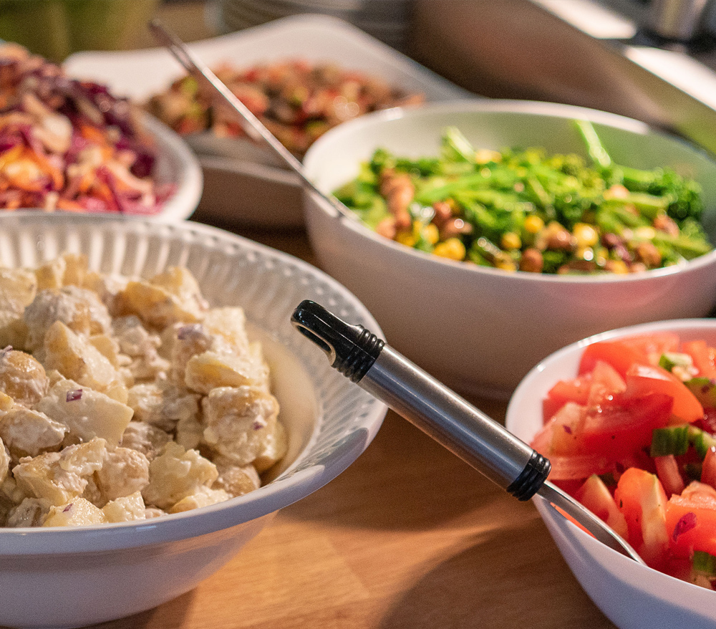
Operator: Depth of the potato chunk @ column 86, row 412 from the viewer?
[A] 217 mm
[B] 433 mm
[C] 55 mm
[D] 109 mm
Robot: [B]
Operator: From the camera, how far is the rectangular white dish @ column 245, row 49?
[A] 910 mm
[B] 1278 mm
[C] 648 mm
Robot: [A]
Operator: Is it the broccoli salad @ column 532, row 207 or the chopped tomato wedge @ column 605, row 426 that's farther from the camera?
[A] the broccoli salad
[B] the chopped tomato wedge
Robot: [A]
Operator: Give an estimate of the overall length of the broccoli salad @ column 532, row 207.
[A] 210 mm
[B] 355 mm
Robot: [A]
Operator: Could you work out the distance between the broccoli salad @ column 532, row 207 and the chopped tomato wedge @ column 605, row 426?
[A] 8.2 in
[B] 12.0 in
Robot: [A]
